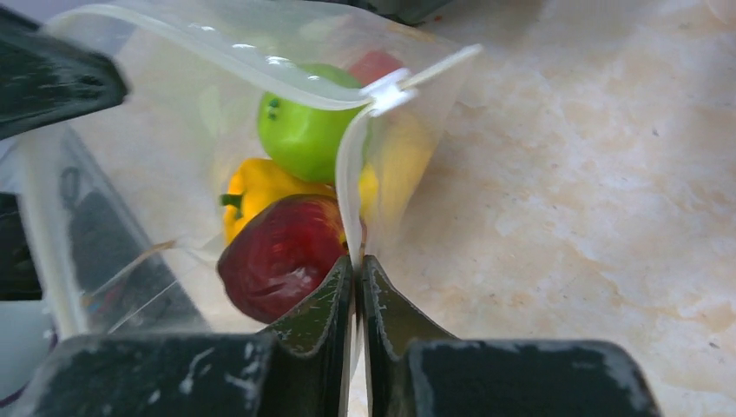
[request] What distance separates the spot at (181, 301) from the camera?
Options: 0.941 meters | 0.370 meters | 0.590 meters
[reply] 0.370 meters
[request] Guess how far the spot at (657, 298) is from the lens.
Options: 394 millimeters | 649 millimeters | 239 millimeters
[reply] 239 millimeters
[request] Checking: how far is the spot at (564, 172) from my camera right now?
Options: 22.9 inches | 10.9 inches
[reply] 10.9 inches
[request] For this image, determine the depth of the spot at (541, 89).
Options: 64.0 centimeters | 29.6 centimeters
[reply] 29.6 centimeters
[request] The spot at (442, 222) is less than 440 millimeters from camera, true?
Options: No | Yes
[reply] Yes
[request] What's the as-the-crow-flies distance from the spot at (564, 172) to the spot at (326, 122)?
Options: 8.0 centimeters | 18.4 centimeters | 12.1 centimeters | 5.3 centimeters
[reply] 18.4 centimeters
